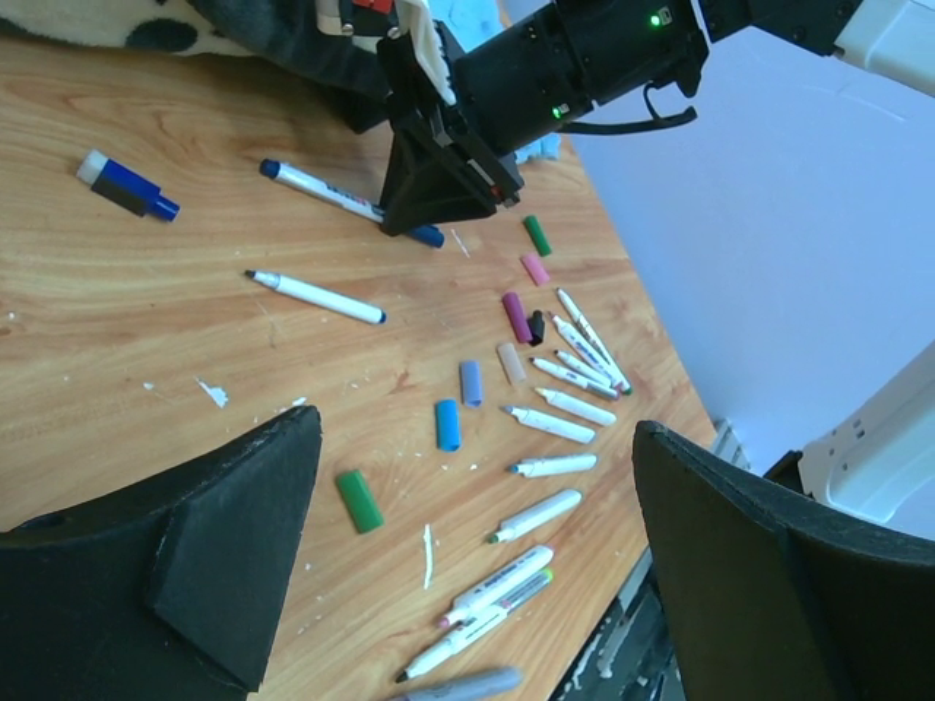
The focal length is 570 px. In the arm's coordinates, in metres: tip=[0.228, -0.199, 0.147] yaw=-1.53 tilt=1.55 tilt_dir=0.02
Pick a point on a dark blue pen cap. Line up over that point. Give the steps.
Dark blue pen cap: pixel (446, 409)
Where the gripper would land: (225, 551)
Gap right in the image ≈ 0.106 m
Gap up in the image ≈ 0.115 m
Image right, in the arm's axes = (cos(yaw), sin(yaw)) = (cos(-1.53), sin(-1.53)) = (0.041, -0.999)
Image up, in the arm's axes = (-sin(yaw), cos(yaw)) = (0.999, 0.041)
Move = gap right × image right + gap up × image up = 0.106 × (0.041, -0.999) + 0.115 × (0.999, 0.041) = (0.119, -0.101) m
Goal = tip + move = (0.228, -0.199) + (0.119, -0.101) = (0.347, -0.300) m
Length of the move = √(0.119² + (-0.101)²) = 0.156 m
Lined up already (within 0.02 m)? 0.156 ≥ 0.02, so no
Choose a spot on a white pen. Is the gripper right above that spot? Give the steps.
White pen: pixel (287, 285)
Where the gripper would land: (225, 551)
Gap right in the image ≈ -0.013 m, after correcting for the viewing angle (in raw pixels, the point is right of the landing spot)
Gap up in the image ≈ 0.134 m
Image right, in the arm's axes = (cos(yaw), sin(yaw)) = (cos(-1.53), sin(-1.53)) = (0.041, -0.999)
Image up, in the arm's axes = (-sin(yaw), cos(yaw)) = (0.999, 0.041)
Move = gap right × image right + gap up × image up = -0.013 × (0.041, -0.999) + 0.134 × (0.999, 0.041) = (0.133, 0.018) m
Goal = tip + move = (0.228, -0.199) + (0.133, 0.018) = (0.361, -0.181) m
Length of the move = √(0.133² + 0.018²) = 0.134 m
Lined up (within 0.02 m)? 0.134 ≥ 0.02, so no
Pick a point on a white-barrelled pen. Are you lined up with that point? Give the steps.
White-barrelled pen: pixel (560, 400)
Where the gripper would land: (225, 551)
Gap right in the image ≈ 0.227 m
Gap up in the image ≈ 0.181 m
Image right, in the arm's axes = (cos(yaw), sin(yaw)) = (cos(-1.53), sin(-1.53)) = (0.041, -0.999)
Image up, in the arm's axes = (-sin(yaw), cos(yaw)) = (0.999, 0.041)
Move = gap right × image right + gap up × image up = 0.227 × (0.041, -0.999) + 0.181 × (0.999, 0.041) = (0.190, -0.219) m
Goal = tip + move = (0.228, -0.199) + (0.190, -0.219) = (0.418, -0.418) m
Length of the move = √(0.190² + (-0.219)²) = 0.290 m
Lined up (within 0.02 m)? 0.290 ≥ 0.02, so no
